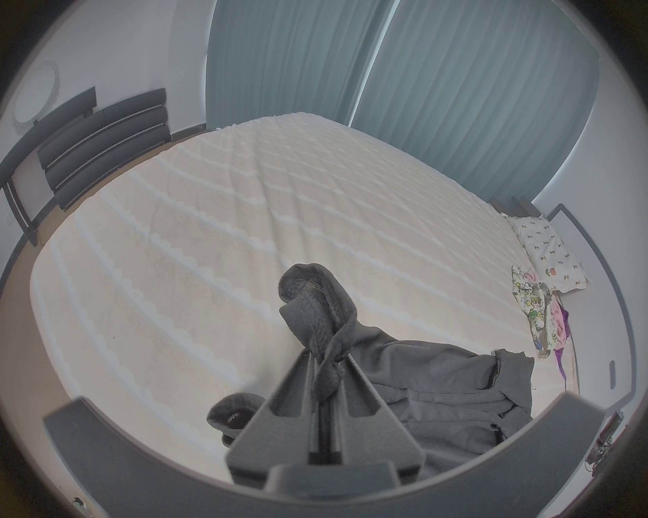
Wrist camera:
Operator: The spot at (185, 298) or the spot at (329, 191): which one is farther away from the camera?
Robot: spot at (329, 191)
Operator: The spot at (241, 352) or the spot at (412, 308): which one is farther away from the camera?
Robot: spot at (412, 308)
Operator: The spot at (233, 372) or the spot at (164, 271): which one is farther away from the camera?
Robot: spot at (164, 271)
Operator: dist the spot at (412, 308) to the spot at (329, 191)? Use millimetres. Just the number.
Robot: 284
Operator: please estimate depth for the spot at (231, 193)
Use millimetres. Just the number.
Robot: 285
